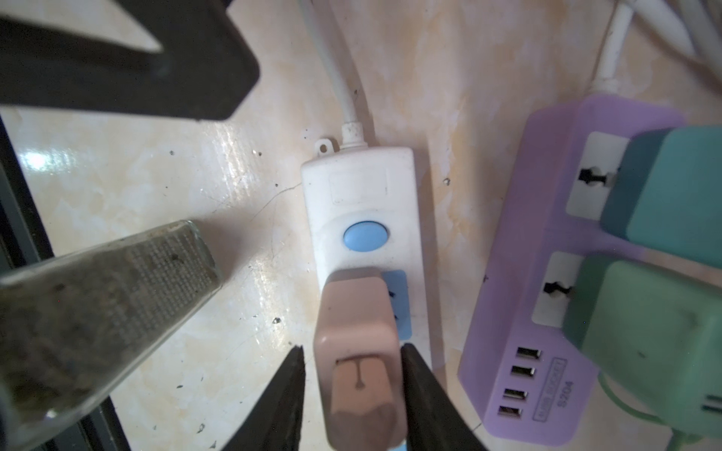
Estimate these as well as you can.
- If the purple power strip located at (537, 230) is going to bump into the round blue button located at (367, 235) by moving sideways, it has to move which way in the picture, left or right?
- left
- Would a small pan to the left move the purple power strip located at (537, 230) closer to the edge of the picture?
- yes
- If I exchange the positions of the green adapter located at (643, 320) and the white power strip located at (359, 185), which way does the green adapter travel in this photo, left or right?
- left
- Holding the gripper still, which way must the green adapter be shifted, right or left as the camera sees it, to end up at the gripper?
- left
